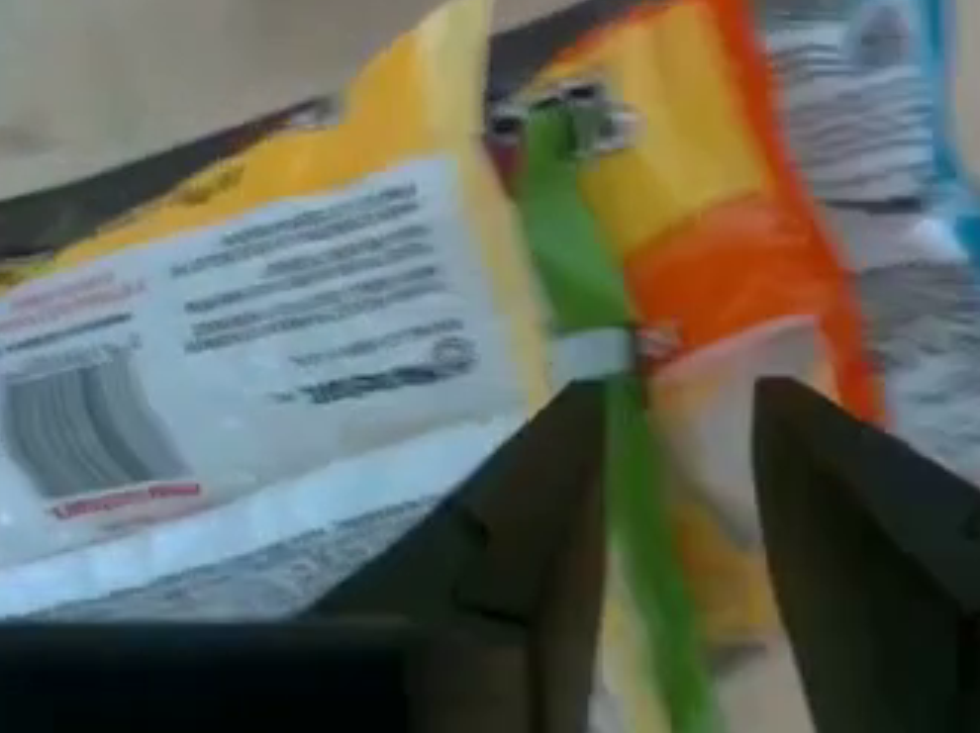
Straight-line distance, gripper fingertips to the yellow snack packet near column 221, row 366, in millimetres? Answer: 61 millimetres
